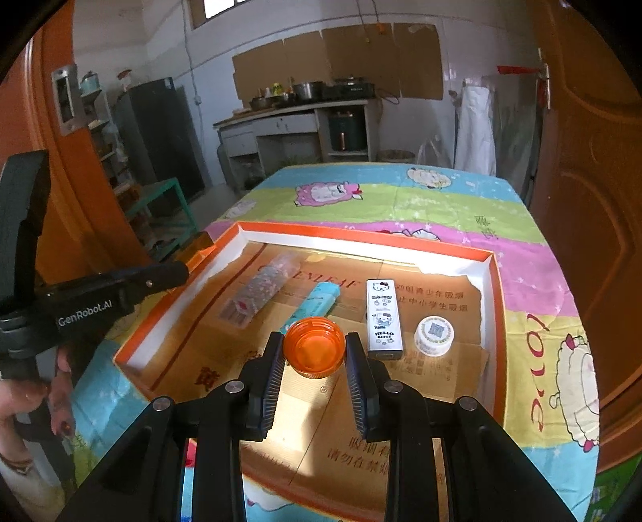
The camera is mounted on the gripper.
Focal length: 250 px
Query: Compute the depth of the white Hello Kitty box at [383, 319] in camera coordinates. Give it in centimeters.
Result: The depth is 18 centimeters.
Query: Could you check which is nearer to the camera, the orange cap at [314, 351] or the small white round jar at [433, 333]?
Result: Closer: the orange cap
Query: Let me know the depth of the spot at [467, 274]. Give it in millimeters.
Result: It's about 210 millimeters away.
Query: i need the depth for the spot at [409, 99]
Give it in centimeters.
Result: Its depth is about 141 centimeters.
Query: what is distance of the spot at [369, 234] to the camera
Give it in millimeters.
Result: About 240 millimeters from the camera.
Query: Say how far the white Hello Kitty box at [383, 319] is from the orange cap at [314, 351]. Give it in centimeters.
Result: My estimate is 8 centimeters.
